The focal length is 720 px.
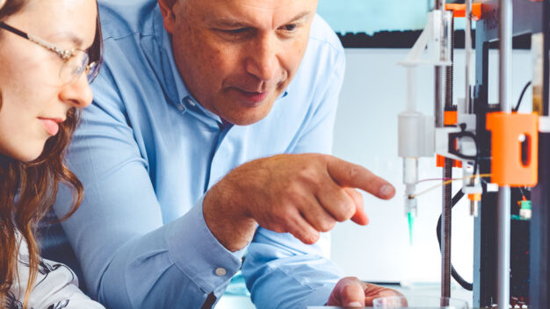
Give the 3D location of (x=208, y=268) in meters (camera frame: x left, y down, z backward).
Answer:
(0.10, 0.17, -1.08)

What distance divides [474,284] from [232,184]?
439 mm

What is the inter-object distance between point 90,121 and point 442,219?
651mm

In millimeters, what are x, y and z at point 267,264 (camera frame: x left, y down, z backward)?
(16, 225, -1478)

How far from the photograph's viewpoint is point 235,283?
2199 mm

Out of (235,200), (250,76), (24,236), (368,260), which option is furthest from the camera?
(368,260)

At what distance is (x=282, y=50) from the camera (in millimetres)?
1332

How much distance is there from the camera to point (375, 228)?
219 cm

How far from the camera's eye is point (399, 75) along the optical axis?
2.26 m

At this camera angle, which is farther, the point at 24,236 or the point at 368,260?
the point at 368,260

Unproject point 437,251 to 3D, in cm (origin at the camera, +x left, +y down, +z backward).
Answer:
(-48, 29, -219)

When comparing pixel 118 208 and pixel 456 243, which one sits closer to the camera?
pixel 118 208

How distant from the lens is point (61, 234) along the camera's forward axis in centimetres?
143

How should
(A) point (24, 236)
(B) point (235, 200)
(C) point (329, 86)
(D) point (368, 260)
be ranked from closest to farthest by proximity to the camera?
(B) point (235, 200)
(A) point (24, 236)
(C) point (329, 86)
(D) point (368, 260)

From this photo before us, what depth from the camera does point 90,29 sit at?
1.02 meters

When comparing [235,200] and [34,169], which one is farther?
[34,169]

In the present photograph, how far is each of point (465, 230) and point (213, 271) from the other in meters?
1.05

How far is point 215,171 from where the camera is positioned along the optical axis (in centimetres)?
154

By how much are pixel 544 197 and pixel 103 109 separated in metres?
0.83

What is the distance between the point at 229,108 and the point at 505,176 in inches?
28.1

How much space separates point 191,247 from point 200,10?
49cm

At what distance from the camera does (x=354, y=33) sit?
245 cm

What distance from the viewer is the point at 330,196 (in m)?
0.86
